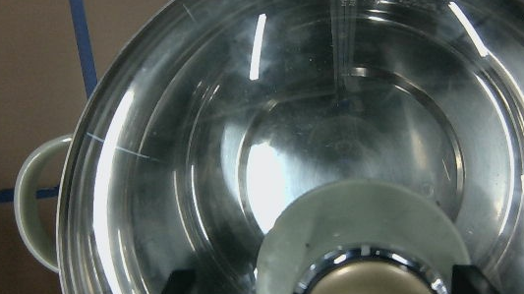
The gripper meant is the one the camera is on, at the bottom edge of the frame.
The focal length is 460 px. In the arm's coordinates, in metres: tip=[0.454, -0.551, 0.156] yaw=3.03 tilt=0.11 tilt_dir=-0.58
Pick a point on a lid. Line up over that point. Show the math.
Lid: pixel (410, 61)
Where the gripper would land: (320, 280)
Offset right in the image ~ 0.048 m
Offset up in the image ~ 0.081 m
Image right, in the arm's axes = (cos(yaw), sin(yaw)) = (cos(3.03), sin(3.03)) = (-0.994, 0.111)
Image up, in the arm's axes = (-sin(yaw), cos(yaw)) = (-0.111, -0.994)
Move = offset right * image right + offset up * image up = 0.048 * (-0.994, 0.111) + 0.081 * (-0.111, -0.994) = (-0.057, -0.075) m
Target = tip + move = (0.454, -0.551) + (-0.057, -0.075) = (0.397, -0.626) m
Length of the move = sqrt((-0.057)**2 + (-0.075)**2) = 0.094 m
Lined up before the move (within 0.02 m)? 0.094 >= 0.02, so no
